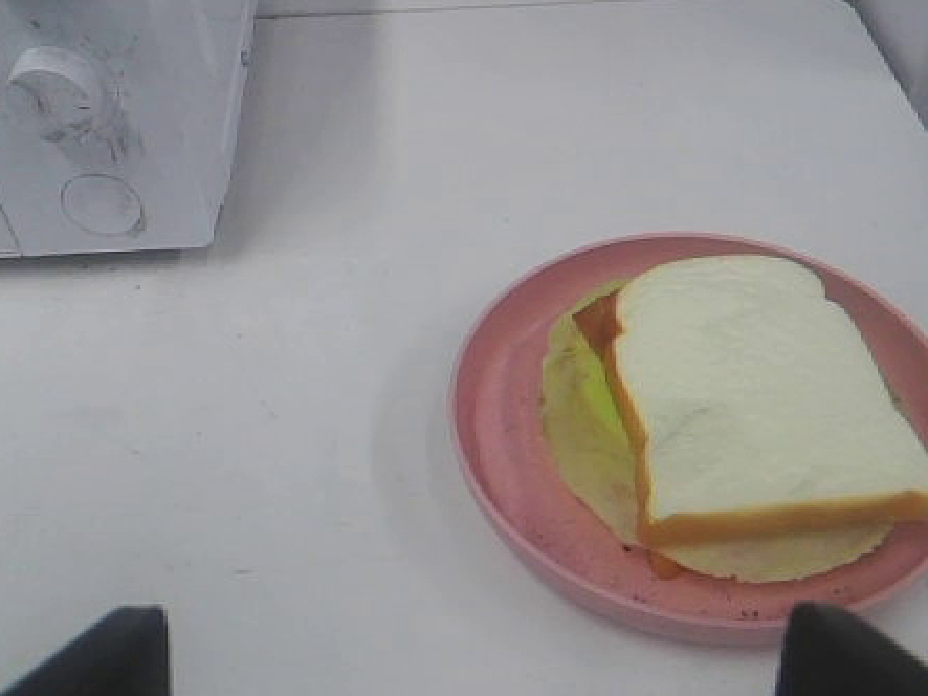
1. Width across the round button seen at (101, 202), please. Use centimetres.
roughly 3.6cm
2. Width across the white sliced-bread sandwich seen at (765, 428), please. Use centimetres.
roughly 10.5cm
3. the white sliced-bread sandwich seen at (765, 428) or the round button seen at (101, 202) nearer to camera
the white sliced-bread sandwich
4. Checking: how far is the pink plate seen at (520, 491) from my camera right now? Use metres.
roughly 0.433m
